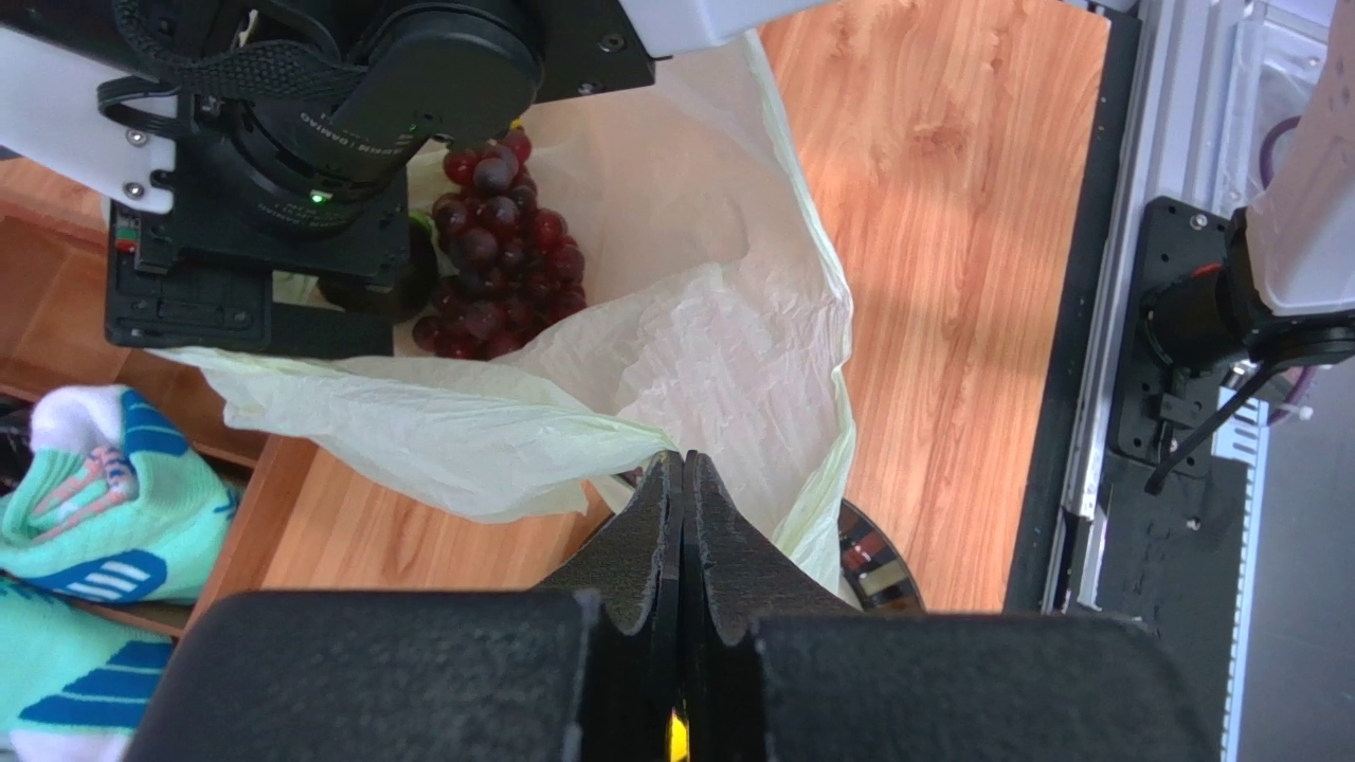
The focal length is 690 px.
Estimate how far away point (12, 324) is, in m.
0.375
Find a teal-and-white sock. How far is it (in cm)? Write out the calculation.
Location: (120, 506)
Endpoints: (83, 597), (153, 407)
Size in the image = sqrt((153 - 83)^2 + (597 - 407)^2) = 202 px
Physical size ≈ 9.0 cm
Distance from the camera = focal length * physical size / size in the image = 690 * 9.0 / 202 = 30.7 cm
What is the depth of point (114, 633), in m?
0.316
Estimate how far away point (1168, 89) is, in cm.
53.1
